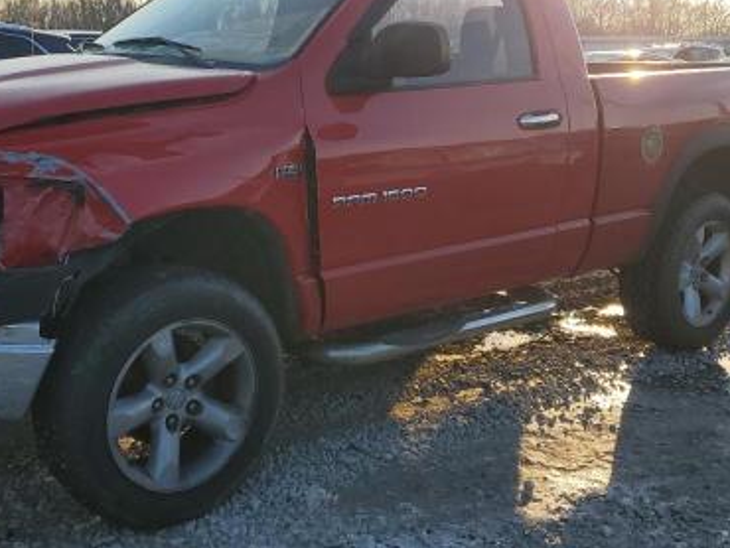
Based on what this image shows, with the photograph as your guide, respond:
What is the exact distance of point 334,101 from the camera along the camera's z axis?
141 inches

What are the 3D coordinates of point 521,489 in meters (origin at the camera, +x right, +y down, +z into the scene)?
(0.57, 0.79, 3.81)

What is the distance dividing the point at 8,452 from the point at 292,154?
1654 millimetres

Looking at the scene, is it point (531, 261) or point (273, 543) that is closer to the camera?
point (273, 543)

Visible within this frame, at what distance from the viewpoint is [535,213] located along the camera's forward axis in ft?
14.3

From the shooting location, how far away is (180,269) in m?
3.28

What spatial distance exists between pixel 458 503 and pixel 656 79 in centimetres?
241

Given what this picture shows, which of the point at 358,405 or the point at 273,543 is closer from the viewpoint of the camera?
the point at 273,543

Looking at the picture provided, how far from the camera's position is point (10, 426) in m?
4.15

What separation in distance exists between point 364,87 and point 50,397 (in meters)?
1.54

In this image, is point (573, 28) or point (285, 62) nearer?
point (285, 62)

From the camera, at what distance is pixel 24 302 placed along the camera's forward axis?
2.86m

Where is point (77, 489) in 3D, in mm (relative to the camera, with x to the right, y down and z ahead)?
(-898, 676, 3156)

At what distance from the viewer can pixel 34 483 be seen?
3649mm

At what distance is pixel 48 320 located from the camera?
295 cm

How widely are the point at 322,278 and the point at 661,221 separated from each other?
223 cm

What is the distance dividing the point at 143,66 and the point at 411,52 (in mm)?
979

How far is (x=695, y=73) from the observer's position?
5230mm

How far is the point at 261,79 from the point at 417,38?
56 centimetres

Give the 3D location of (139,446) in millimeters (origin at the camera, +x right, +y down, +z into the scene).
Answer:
(-828, 632, 3706)

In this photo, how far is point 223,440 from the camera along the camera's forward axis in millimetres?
3466
